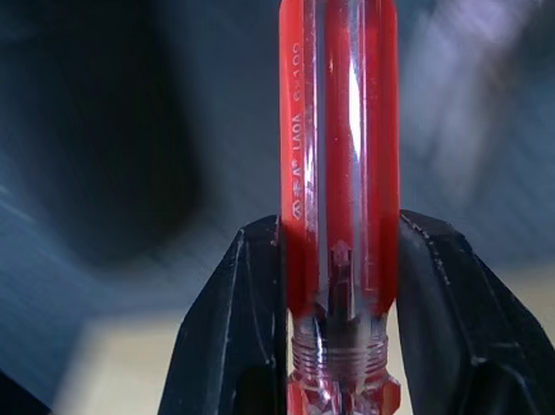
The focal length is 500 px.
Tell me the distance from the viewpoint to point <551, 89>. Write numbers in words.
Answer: Twenty-one centimetres.
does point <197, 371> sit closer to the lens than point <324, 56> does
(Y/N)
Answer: Y.
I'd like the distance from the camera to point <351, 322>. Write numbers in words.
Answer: Ten centimetres.
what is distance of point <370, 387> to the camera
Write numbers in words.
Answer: Ten centimetres.
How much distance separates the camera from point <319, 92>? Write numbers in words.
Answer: Nine centimetres.
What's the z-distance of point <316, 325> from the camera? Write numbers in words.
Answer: Ten centimetres.
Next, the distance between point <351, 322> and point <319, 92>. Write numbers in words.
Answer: Four centimetres.
